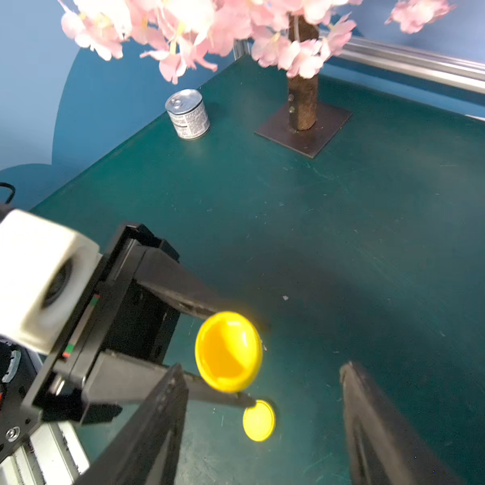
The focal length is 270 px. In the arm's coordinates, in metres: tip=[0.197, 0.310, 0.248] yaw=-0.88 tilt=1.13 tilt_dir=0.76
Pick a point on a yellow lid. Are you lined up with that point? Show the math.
Yellow lid: pixel (259, 416)
Going straight down, the gripper lands at: (293, 430)
Error right in the image ≈ -0.034 m
Error up in the image ≈ 0.010 m
Image right, in the arm's axes = (cos(yaw), sin(yaw)) = (cos(-0.88), sin(-0.88)) = (0.637, -0.771)
Image up, in the arm's axes = (-sin(yaw), cos(yaw)) = (0.771, 0.637)
Move = error right * image right + error up * image up = -0.034 * (0.637, -0.771) + 0.010 * (0.771, 0.637) = (-0.014, 0.033) m
Target = tip + move = (0.197, 0.310) + (-0.014, 0.033) = (0.183, 0.343) m
Distance to move = sqrt((-0.014)^2 + 0.033^2) = 0.036 m
Lined up (within 0.02 m)? 0.036 >= 0.02, so no
